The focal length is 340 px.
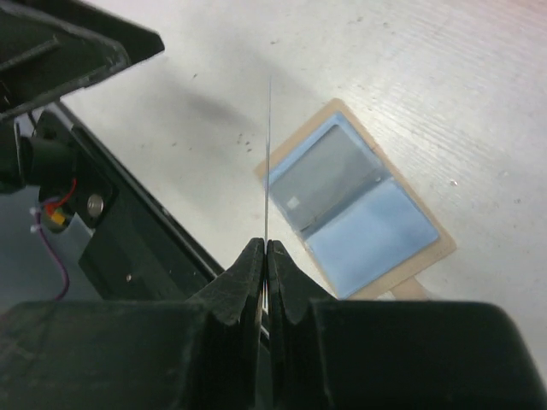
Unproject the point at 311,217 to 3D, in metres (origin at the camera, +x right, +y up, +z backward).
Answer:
(0.035, -0.012, -0.301)

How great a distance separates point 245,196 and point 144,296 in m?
0.180

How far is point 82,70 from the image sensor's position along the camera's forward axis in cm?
19.1

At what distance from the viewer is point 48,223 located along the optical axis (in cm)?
48.8

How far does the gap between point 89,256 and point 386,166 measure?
0.389 meters

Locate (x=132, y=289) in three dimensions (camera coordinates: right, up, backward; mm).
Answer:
(-168, -104, -405)

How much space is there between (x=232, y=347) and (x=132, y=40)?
0.253 metres

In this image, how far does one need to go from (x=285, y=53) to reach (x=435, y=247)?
22.3cm

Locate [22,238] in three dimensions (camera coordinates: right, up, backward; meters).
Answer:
(-0.387, -0.054, -0.517)

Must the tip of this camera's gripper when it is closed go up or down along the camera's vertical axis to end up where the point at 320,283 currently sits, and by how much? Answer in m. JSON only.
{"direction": "down", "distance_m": 0.052}

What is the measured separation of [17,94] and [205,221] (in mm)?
202

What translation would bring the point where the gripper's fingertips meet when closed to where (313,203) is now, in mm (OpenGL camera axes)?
(40, 19, -152)

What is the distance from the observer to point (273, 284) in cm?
9.6

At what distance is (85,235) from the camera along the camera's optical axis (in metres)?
0.450

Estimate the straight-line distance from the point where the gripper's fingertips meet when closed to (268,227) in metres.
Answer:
0.176

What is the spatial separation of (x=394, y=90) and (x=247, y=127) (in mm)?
143

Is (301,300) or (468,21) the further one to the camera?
(468,21)

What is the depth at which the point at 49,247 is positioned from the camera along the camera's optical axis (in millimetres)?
482

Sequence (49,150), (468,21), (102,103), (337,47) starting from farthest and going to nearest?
(102,103) > (49,150) > (337,47) > (468,21)

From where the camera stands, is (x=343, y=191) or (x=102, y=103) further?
(x=102, y=103)

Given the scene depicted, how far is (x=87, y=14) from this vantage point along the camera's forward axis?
0.231 meters

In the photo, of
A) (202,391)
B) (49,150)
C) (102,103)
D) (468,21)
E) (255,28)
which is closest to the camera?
(202,391)

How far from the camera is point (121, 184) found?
1.382 feet

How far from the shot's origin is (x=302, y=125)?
31.5 centimetres

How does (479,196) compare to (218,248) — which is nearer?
(479,196)

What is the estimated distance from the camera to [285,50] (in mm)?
326

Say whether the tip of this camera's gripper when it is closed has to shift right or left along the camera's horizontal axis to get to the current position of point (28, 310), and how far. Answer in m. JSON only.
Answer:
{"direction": "left", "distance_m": 0.021}
